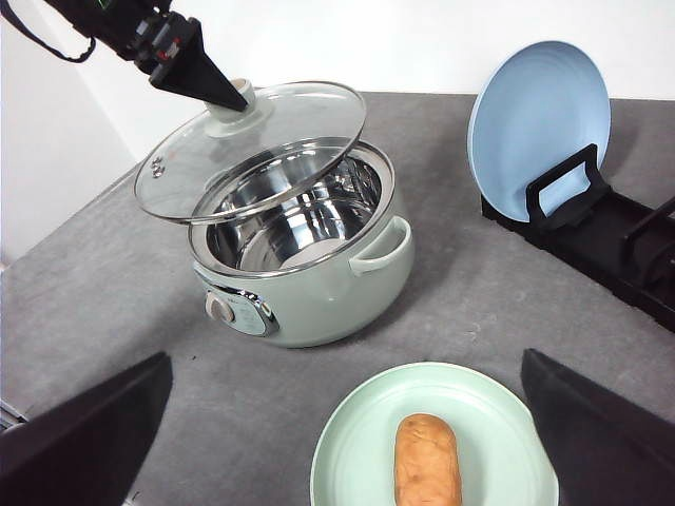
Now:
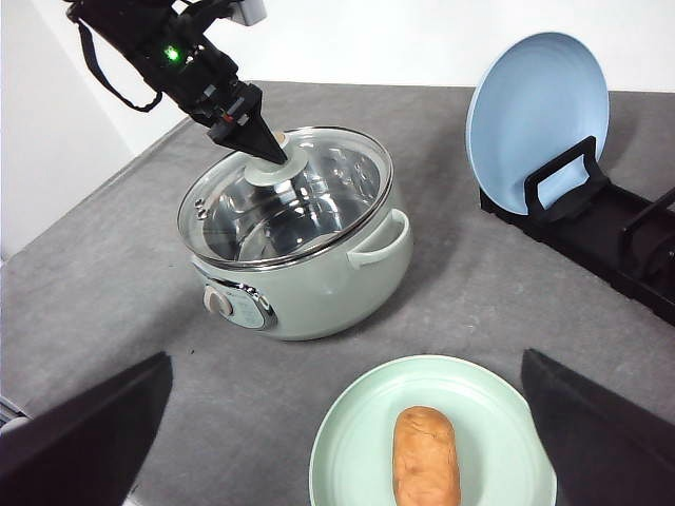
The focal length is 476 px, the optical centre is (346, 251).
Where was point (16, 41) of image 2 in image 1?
[20, 48]
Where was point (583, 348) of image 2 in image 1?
[585, 356]
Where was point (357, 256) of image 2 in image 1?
[358, 263]
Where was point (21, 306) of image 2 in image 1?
[23, 311]
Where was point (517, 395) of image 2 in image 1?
[518, 403]
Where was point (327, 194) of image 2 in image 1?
[329, 201]
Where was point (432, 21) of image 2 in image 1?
[434, 29]
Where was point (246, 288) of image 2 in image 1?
[247, 295]
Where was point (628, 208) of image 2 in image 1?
[629, 216]
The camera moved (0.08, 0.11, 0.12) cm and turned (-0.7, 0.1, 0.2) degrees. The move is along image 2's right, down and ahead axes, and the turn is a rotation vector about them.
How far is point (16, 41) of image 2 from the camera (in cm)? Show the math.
Match in image 1: (20, 48)
Lens distortion: small
With the camera's turn undone = (20, 48) rotated by (0.7, -0.1, -0.2) degrees = (16, 42)
Disparity in y = 42 - 41 = 1 px, too small to triangulate
Depth by eye ~ 129.4 cm
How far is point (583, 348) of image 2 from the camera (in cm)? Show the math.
Match in image 1: (585, 356)
Lens distortion: small
With the camera's turn undone = (585, 356) rotated by (0.7, -0.1, -0.2) degrees = (584, 349)
Disparity in x = 584 - 583 = 1 px, too small to triangulate
Depth by eye ~ 45.5 cm
